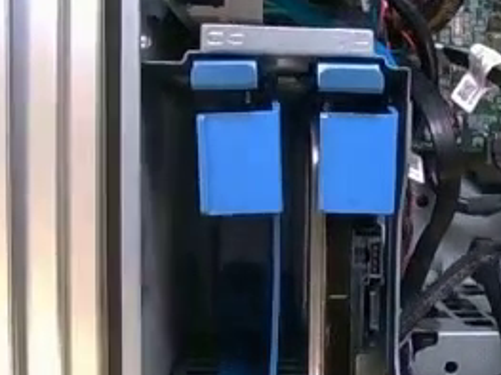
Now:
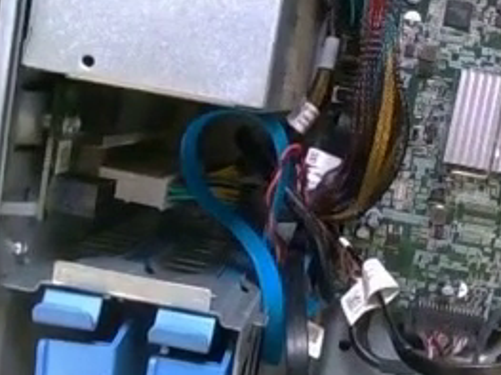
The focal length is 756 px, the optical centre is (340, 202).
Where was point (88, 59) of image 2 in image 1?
out of view
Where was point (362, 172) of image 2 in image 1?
out of view
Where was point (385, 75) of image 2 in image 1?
out of view
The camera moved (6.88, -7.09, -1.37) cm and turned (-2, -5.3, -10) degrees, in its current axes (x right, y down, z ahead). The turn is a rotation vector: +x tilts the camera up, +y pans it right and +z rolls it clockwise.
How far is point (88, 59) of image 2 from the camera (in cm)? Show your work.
In image 1: out of view, so can't triangulate
Estimated depth: about 18.7 cm
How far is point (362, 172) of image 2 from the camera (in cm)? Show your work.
In image 1: out of view, so can't triangulate
Estimated depth: about 26.7 cm
